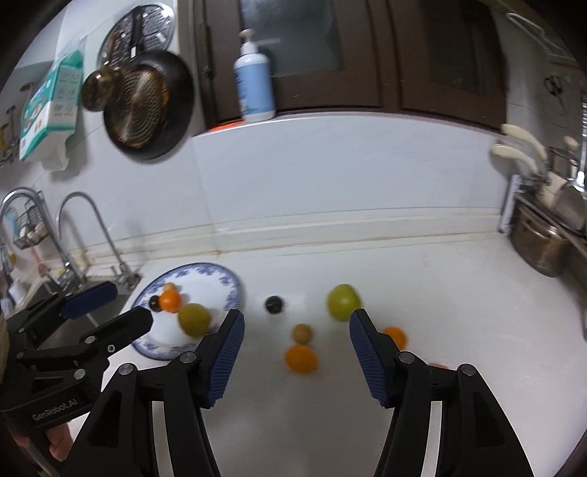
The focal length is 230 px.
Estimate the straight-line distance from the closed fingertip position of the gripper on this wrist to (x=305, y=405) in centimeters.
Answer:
15.4

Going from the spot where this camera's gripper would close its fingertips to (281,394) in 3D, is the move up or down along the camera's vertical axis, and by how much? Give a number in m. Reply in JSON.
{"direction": "down", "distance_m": 0.125}

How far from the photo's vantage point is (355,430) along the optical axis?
0.18m

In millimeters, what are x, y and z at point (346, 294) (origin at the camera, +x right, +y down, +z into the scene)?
(64, 53, 282)

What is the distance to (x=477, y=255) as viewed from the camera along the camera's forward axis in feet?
1.22

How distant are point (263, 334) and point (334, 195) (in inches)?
11.00

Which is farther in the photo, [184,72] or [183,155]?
[183,155]

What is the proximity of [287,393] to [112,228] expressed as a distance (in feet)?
1.92

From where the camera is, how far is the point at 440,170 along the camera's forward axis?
0.38m

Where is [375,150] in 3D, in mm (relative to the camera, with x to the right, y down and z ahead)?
(143, -186, 366)

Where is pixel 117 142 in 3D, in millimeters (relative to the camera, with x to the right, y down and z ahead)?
(-355, -218, 304)

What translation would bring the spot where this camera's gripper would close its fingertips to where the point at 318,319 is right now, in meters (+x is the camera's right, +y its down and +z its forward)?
(0.030, 0.058, 0.181)

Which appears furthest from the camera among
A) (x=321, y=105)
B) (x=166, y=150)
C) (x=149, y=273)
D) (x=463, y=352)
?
(x=149, y=273)

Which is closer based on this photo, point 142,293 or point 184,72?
point 184,72

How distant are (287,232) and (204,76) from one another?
0.38m

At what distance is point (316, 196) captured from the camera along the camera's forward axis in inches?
16.61

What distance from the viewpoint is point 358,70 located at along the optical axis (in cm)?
32.9

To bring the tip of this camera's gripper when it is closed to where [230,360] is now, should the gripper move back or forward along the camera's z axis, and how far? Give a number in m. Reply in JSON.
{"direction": "back", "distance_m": 0.041}

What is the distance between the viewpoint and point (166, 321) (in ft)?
1.05

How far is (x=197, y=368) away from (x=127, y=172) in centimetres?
50.6

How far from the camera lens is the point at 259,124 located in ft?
1.13

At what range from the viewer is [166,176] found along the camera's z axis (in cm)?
39.1

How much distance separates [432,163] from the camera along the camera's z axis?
14.57 inches

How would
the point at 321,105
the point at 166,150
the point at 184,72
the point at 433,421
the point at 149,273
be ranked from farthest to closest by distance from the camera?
the point at 149,273 > the point at 321,105 > the point at 166,150 > the point at 184,72 > the point at 433,421

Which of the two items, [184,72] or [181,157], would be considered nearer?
[184,72]

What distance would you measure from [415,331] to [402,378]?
0.803ft

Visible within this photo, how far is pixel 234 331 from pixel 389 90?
496mm
